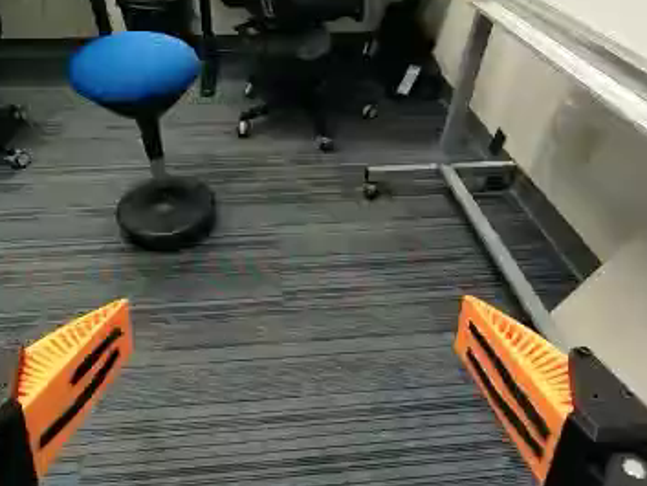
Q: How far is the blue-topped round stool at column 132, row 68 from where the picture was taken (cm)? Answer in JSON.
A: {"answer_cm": 97.9}
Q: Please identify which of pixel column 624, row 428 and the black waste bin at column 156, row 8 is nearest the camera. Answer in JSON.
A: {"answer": "pixel column 624, row 428"}
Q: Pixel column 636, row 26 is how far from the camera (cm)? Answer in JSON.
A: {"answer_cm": 78.1}
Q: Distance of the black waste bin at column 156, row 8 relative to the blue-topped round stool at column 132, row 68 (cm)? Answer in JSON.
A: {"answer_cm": 140.7}
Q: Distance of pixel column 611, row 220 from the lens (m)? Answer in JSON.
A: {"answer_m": 1.256}
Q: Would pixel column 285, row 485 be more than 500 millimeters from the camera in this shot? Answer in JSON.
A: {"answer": true}
